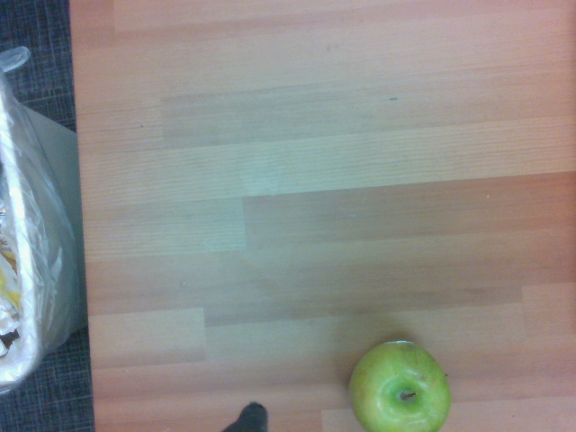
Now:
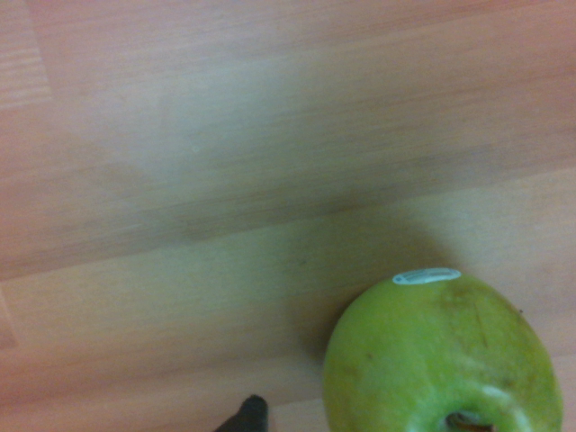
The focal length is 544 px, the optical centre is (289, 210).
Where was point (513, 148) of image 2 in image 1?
[443, 294]
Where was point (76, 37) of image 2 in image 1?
[261, 226]
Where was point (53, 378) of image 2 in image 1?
[218, 379]
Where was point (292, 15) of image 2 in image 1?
[350, 227]
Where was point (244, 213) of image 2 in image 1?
[319, 309]
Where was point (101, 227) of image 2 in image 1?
[255, 307]
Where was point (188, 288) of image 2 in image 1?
[289, 341]
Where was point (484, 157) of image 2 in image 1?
[430, 296]
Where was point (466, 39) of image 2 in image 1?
[423, 245]
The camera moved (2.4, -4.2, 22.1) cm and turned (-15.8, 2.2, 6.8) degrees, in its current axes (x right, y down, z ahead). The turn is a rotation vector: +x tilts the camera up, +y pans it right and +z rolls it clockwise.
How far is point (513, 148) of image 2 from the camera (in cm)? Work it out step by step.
Same point in image 1: (443, 294)
Lens distortion: small
Without the rotation = (443, 294) rotated by (15.8, -2.2, -6.8) degrees = (420, 126)
Disparity in x = 420 - 513 = -93 px
Pixels from centre = 420 - 289 = 131 px
Depth = (focal length * move right - pixels from centre * move ahead) / disparity = (544 * 2.4 - 131 * 22.1) / (-93) = (1305.6 - 2895.1) / (-93) = -1589.5 / (-93) = 17.1 cm
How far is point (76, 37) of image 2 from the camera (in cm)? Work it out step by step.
Same point in image 1: (261, 226)
Lens distortion: small
Without the rotation = (261, 226) rotated by (15.8, -2.2, -6.8) degrees = (232, 78)
Disparity in x = 232 - 76 = 156 px
Pixels from centre = 232 - 289 = -57 px
Depth = (focal length * move right - pixels from centre * move ahead) / disparity = (544 * 2.4 - (-57) * 22.1) / 156 = (1305.6 - (-1259.7)) / 156 = 2565.3 / 156 = 16.4 cm
